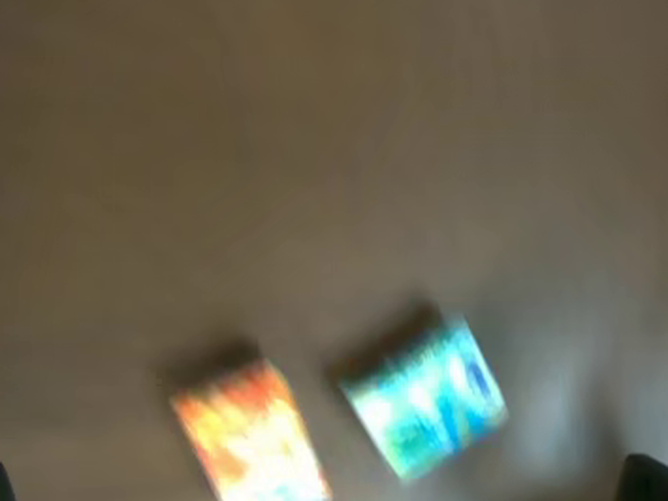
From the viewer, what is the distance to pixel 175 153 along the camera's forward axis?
0.309 metres

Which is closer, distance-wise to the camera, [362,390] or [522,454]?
[362,390]

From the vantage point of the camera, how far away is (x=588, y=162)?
0.359 meters

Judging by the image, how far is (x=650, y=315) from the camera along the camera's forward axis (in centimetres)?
37.4

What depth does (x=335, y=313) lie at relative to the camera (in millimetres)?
331

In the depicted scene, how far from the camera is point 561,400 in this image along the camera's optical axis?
0.364 metres

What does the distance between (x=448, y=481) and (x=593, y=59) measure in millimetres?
257

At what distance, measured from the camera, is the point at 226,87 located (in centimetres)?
31.3

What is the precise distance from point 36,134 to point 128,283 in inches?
3.31

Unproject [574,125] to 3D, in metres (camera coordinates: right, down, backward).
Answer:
(0.138, -0.072, -0.356)

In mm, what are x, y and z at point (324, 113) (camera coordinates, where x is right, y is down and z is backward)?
(-5, -71, -325)

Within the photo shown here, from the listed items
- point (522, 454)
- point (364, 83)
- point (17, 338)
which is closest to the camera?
point (17, 338)

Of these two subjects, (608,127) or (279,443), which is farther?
(608,127)

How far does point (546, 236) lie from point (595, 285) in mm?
44

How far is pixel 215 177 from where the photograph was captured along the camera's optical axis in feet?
1.030

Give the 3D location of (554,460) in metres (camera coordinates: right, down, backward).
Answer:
(0.133, 0.127, -0.366)

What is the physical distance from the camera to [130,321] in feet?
1.011

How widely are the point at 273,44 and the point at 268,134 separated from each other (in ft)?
0.151

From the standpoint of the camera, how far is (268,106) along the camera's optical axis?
318 millimetres

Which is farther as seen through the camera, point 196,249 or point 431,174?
point 431,174

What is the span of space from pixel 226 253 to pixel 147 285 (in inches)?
1.70

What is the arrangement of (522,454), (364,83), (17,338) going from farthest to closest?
(522,454) → (364,83) → (17,338)

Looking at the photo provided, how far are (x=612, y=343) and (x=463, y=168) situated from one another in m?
0.143
